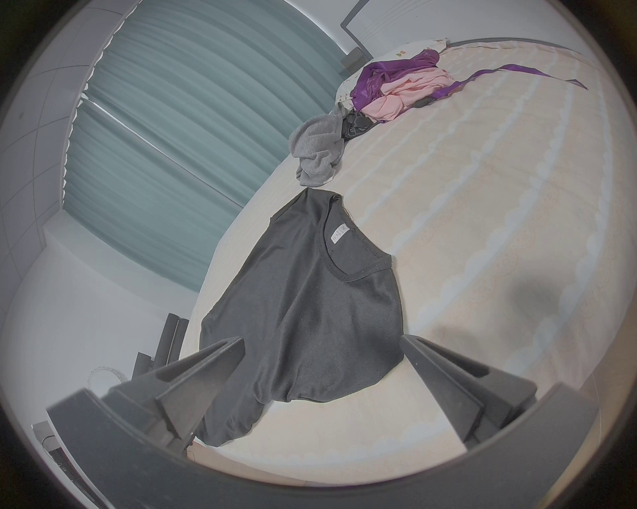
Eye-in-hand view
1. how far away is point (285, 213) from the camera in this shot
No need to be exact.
I'd estimate 40 centimeters.
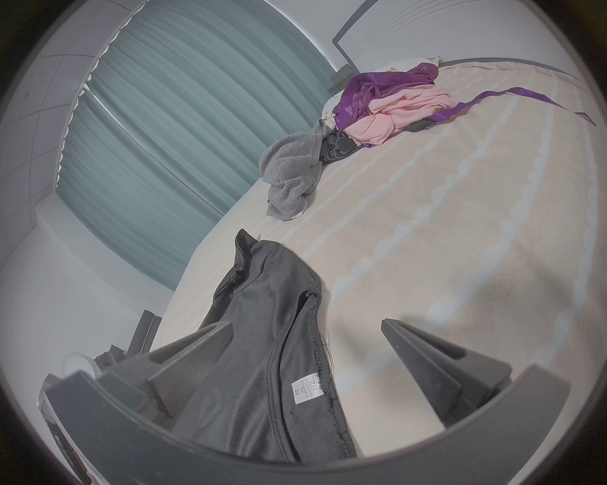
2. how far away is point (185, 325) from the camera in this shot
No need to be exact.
I'd estimate 39 centimeters.
